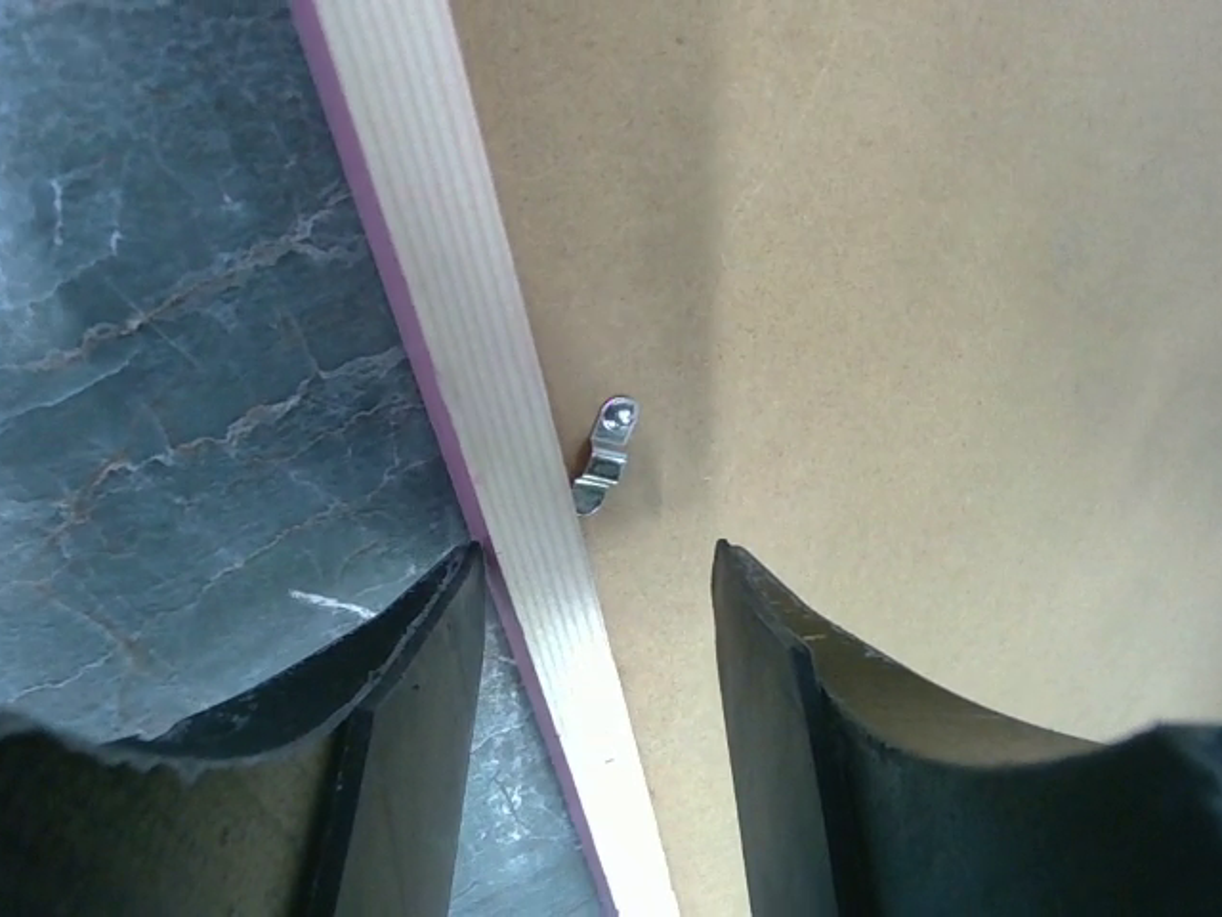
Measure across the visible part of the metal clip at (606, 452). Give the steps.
Physical size ≈ 2.4 cm
Edges: (584, 514), (626, 397)
Apparent size = √((626 - 584)² + (514 - 397)²) = 124 px
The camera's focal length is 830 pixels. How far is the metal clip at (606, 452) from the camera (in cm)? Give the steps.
Distance = focal length · physical size / apparent size = 830 · 2.4 / 124 = 16.1 cm
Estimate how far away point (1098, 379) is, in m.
0.219
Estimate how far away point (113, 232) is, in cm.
10.9
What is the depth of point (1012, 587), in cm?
24.4
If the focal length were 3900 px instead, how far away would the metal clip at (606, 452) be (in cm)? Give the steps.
Distance = focal length · physical size / apparent size = 3900 · 2.4 / 124 = 75.5 cm
